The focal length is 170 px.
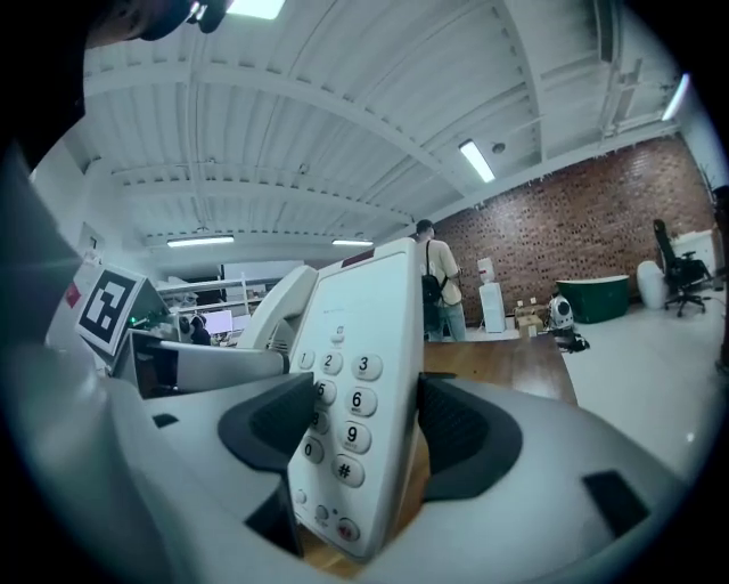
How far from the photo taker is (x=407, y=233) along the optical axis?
163.32 inches

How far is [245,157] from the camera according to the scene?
1379mm

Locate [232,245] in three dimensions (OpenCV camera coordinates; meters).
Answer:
(-2.759, -0.900, 2.982)

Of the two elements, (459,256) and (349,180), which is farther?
(459,256)

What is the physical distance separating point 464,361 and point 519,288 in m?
2.915

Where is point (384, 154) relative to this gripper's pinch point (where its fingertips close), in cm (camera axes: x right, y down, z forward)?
(24.2, -177.3, 175.1)

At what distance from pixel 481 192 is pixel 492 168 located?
507mm

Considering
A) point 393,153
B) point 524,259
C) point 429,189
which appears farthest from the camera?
point 429,189

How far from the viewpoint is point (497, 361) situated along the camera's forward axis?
46.5 centimetres

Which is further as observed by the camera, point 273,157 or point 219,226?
point 219,226

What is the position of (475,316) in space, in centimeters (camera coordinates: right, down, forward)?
(218.9, 54.6, 307.2)

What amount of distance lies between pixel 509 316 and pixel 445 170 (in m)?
2.640

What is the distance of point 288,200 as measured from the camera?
2237 millimetres

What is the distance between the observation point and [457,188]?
2602mm

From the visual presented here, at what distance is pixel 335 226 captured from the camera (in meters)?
3.667

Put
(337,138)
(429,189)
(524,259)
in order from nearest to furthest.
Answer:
(337,138), (524,259), (429,189)

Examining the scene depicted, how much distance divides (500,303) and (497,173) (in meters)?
2.342

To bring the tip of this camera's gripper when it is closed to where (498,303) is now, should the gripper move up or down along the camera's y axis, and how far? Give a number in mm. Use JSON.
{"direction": "down", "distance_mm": 194}

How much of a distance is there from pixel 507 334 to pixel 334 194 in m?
3.595

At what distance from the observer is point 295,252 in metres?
3.818

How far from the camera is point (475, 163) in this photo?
164.1cm

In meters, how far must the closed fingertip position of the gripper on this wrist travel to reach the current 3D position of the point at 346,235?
4.368

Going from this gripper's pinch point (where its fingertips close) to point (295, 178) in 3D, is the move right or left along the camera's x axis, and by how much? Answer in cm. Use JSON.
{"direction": "left", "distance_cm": 93.5}

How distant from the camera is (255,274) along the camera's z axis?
412.9 centimetres

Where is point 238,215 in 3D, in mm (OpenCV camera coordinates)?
(-2107, -1228, 2326)

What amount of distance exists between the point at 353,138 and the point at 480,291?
2.987 meters
